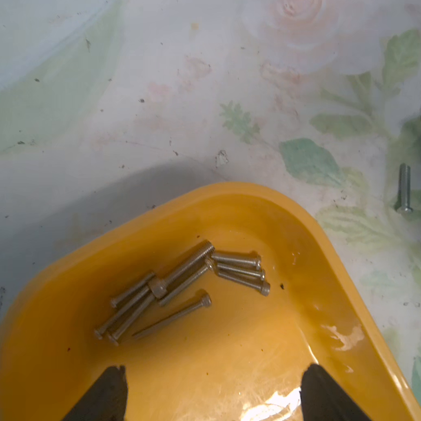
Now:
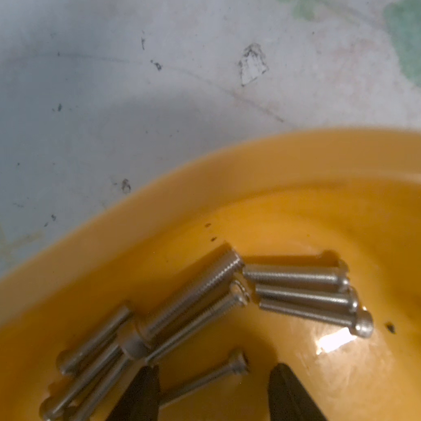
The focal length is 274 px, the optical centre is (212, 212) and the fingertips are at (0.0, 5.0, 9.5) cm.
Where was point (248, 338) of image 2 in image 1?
[212, 291]
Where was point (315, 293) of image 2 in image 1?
[245, 270]
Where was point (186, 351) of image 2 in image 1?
[180, 296]
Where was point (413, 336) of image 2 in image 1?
[291, 289]
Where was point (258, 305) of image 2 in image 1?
[217, 274]
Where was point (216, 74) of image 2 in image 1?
[204, 160]
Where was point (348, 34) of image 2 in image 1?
[264, 151]
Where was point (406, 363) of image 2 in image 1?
[288, 301]
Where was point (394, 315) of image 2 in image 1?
[283, 279]
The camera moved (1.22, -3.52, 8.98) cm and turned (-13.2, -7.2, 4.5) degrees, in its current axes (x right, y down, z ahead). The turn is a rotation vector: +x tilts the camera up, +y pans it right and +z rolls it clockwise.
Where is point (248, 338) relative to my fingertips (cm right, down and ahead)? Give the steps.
Match in image 1: (212, 291)
Lens distortion: small
Corrected for the turn = (212, 291) rotated by (13.2, 7.2, -4.5) degrees = (250, 225)
Disparity in y = 225 - 338 = -113 px
Pixels from centre = 225 - 212 = 13 px
Depth = (focal length * move down - pixels from centre * move ahead) / disparity = (274 * (-3.52) - 13 * 8.98) / (-113) = (-964.48 - 116.74) / (-113) = -1081.22 / (-113) = 9.6 cm
Right of the camera ≈ 1.2 cm
Down from the camera ≈ 4.1 cm
Offset = (right, down, depth) - fingertips = (1.2, 4.1, 9.6) - (0.0, 5.0, 9.5) = (1.2, -0.9, 0.1) cm
Between the fingers? yes
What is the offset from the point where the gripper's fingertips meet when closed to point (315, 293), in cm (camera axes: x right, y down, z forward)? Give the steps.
Match in image 1: (245, 270)
Lens distortion: small
Corrected for the turn = (245, 270) rotated by (13.2, 7.2, -4.5) degrees = (282, 202)
Disparity in y = 202 - 293 = -91 px
Pixels from centre = 202 - 212 = -10 px
Depth = (focal length * move down - pixels from centre * move ahead) / disparity = (274 * (-3.52) - (-10) * 8.98) / (-91) = (-964.48 - (-89.8)) / (-91) = -874.68 / (-91) = 9.6 cm
Right of the camera ≈ 3.6 cm
Down from the camera ≈ 2.6 cm
Offset = (right, down, depth) - fingertips = (3.6, 2.6, 9.6) - (0.0, 5.0, 9.5) = (3.6, -2.4, 0.1) cm
Between the fingers? no
